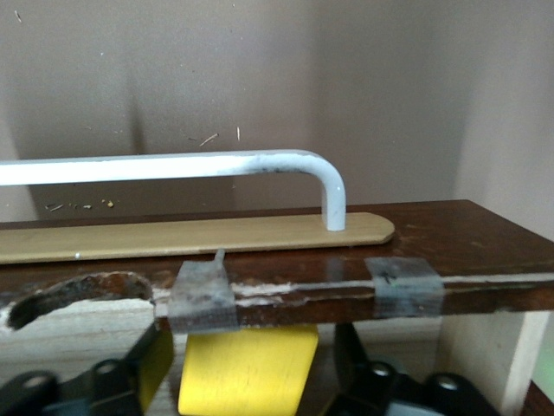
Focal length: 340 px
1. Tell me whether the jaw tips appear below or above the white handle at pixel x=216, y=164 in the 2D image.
below
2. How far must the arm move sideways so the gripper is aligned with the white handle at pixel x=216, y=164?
left 1.1 centimeters
